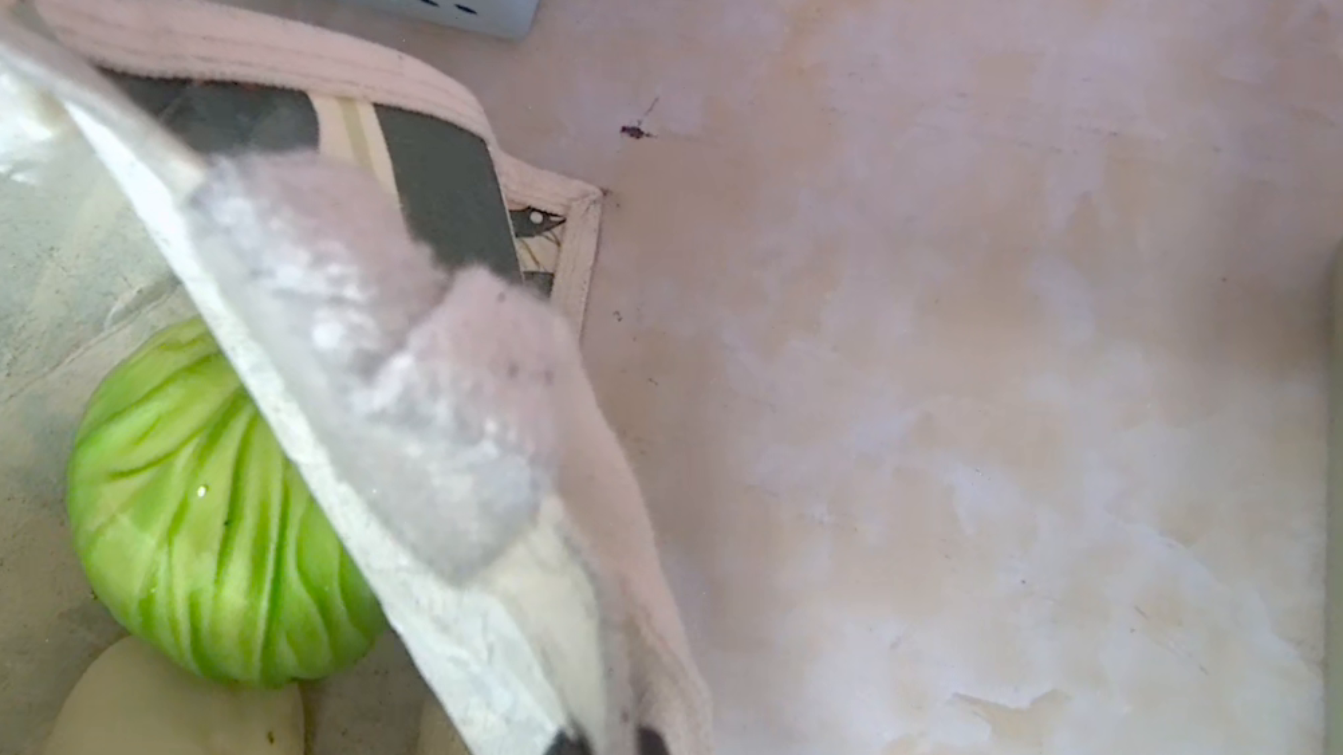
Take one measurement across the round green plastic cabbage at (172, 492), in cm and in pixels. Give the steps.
Real size: about 8.4 cm
Edge pixels: (103, 383), (290, 680)
Size in the image = sqrt((290 - 103)^2 + (680 - 383)^2) = 351 px
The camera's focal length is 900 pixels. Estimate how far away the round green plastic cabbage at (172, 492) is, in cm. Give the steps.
Depth = focal length * real size / size in the image = 900 * 8.4 / 351 = 21.5 cm
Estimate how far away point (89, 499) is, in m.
0.220
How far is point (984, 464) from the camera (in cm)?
25.6
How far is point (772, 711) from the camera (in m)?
0.256
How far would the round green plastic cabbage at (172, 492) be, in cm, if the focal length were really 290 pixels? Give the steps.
Depth = focal length * real size / size in the image = 290 * 8.4 / 351 = 6.9 cm
